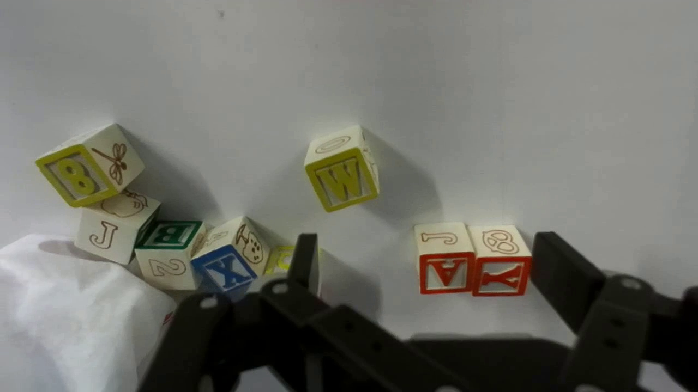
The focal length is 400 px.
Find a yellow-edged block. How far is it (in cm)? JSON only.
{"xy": [90, 169], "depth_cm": 19.9}
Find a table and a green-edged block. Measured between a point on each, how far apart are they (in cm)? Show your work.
Table: pixel (600, 135), depth: about 21.2 cm
Green-edged block: pixel (168, 256), depth: about 22.4 cm
Offset in the image plane: about 24.3 cm
Depth offset = 22.4 - 21.2 = 1.2 cm
Straight-line distance = sqrt(offset in the image plane^2 + depth offset^2) = sqrt(24.3^2 + 1.2^2) = 24.3 cm
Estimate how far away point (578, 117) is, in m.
0.208
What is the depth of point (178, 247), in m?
0.223
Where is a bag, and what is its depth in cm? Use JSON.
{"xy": [71, 315], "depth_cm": 20.0}
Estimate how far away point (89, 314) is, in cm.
20.0
